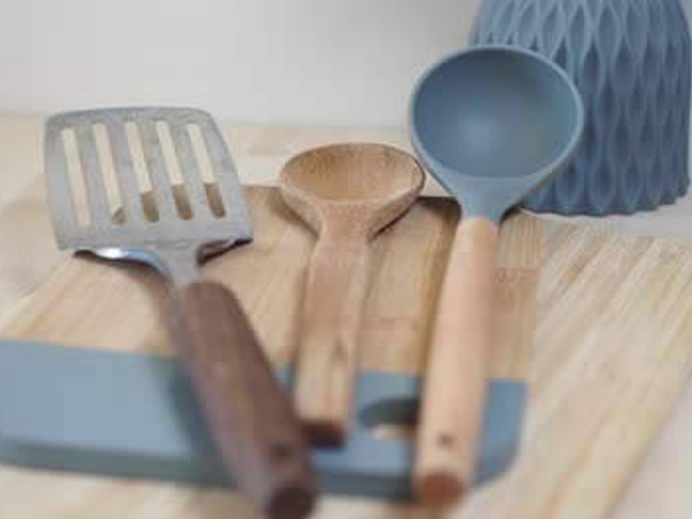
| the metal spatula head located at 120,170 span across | 8.6 centimetres. |
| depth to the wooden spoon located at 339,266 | 64.1 centimetres. |
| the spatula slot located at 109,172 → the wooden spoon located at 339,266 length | 20.1 centimetres. |
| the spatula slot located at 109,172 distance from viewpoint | 80.1 centimetres. |
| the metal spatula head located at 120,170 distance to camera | 70.1 centimetres. |
